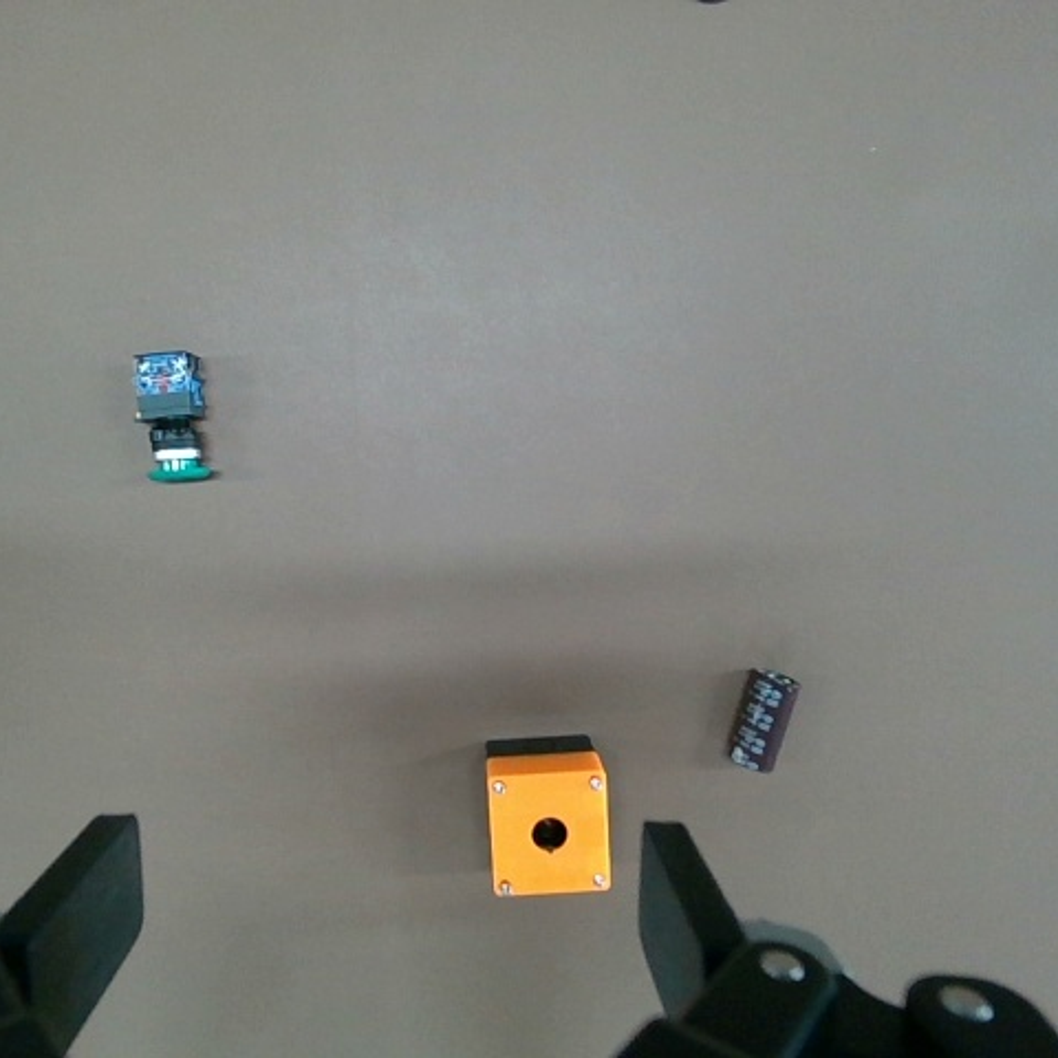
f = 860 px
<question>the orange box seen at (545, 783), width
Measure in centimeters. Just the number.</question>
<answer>7.2</answer>
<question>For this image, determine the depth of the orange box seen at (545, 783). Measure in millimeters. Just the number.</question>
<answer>521</answer>
